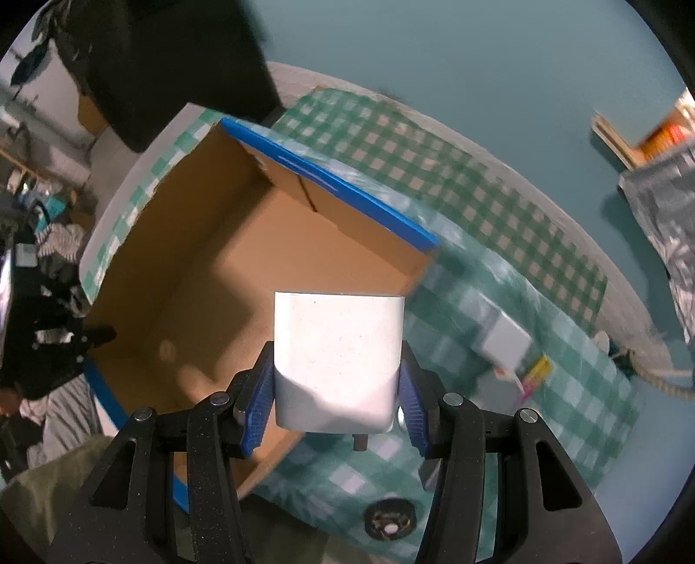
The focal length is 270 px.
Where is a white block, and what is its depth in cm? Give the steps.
Position in the image: (336, 345)
Endpoints: (274, 361), (398, 366)
Size in pixels = sqrt((398 - 274)**2 + (366 - 361)**2) = 124 px
Actual size ~ 4.7 cm
Distance from the camera = focal length * actual size / size in pixels = 270 * 4.7 / 124 = 10.2 cm
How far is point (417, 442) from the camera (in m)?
0.07
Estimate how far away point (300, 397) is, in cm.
9.2
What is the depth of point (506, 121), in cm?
44.5
